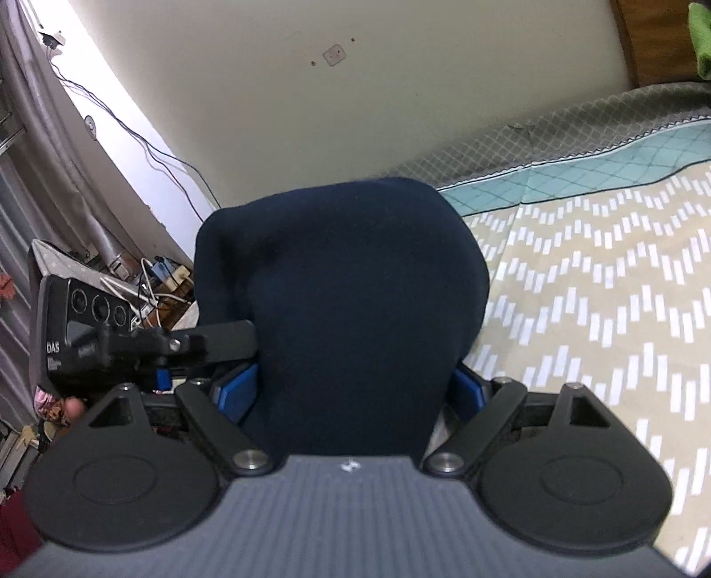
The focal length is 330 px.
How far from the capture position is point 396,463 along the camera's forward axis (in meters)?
0.062

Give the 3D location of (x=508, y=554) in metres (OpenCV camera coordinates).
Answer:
(0.024, 0.040, 0.037)

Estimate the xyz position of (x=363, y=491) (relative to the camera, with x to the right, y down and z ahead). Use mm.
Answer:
(1, 35, 54)

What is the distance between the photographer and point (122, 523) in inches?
1.41

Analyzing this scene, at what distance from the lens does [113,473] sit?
4.7cm

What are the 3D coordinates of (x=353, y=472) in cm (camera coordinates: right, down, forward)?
(-0.1, 3.4, 6.0)

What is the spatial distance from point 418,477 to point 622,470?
0.045m

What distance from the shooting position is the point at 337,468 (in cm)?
6.1

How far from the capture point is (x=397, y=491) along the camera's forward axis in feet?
0.178

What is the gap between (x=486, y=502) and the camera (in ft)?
0.161

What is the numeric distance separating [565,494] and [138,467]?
0.084 m

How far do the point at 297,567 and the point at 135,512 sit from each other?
30 millimetres

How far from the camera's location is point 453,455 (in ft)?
0.211

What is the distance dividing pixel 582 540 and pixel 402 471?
1.50 inches

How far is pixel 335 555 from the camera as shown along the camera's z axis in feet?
0.130

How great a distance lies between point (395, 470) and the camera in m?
0.060

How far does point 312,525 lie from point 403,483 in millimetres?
19
